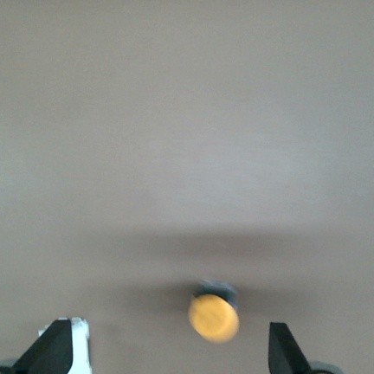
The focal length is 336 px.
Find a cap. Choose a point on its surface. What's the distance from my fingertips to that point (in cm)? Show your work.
Where the fingertips would meet: at (174, 331), depth ≈ 16.4 cm
Cap: at (212, 317), depth ≈ 30.2 cm
Forward = object depth - fingertip depth = 30.2 - 16.4 = 13.8 cm
Right of the fingertips ≈ 2.6 cm
Down from the fingertips ≈ 3.8 cm
Total distance = √(forward² + right² + down²) = √(13.8² + 2.6² + 3.8²) = 14.5 cm
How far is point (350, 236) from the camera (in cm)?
36.3
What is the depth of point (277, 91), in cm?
36.8
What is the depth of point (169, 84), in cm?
38.0
